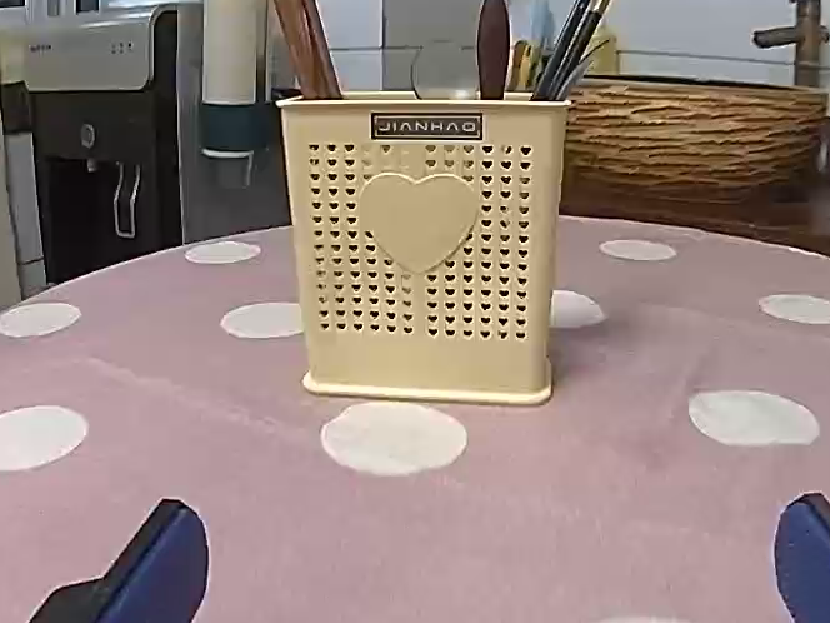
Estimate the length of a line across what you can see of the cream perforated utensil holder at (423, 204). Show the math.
Real size ≈ 13.0 cm
Opposite edges: (294, 241), (553, 253)
Size in pixels = √((553 − 294)² + (253 − 241)²) = 259 px
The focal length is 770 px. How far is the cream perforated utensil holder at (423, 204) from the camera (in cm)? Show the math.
Distance from the camera = focal length × real size ÷ size in pixels = 770 × 13.0 ÷ 259 = 38.6 cm
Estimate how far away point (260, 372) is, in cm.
42.8
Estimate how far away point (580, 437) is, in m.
0.365
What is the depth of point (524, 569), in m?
0.267
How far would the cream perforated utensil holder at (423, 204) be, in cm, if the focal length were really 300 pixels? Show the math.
Distance from the camera = focal length × real size ÷ size in pixels = 300 × 13.0 ÷ 259 = 15.1 cm
